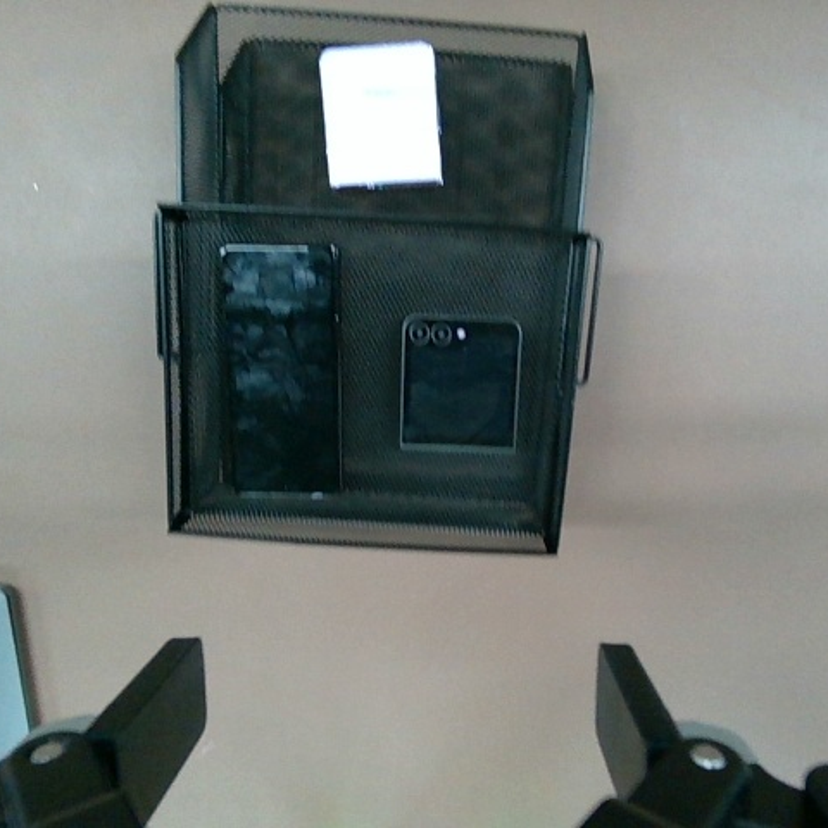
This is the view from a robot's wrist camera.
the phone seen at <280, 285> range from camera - 40.7 cm
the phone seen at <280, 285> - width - 7.1 cm
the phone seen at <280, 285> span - 15.6 cm
